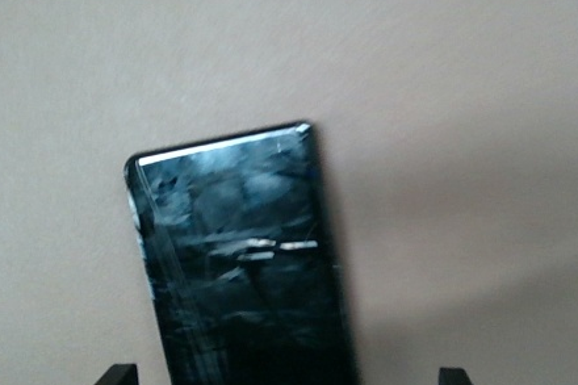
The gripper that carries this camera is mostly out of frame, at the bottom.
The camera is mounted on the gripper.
Prompt: The phone at pixel 251,318 — how much sideways and how much up or down to line up?
Response: 1.7cm left, 1.0cm up.

Prompt: Camera distance of the phone at pixel 251,318?
A) 9.6cm B) 19.0cm C) 13.5cm D) 26.7cm
Response: B) 19.0cm

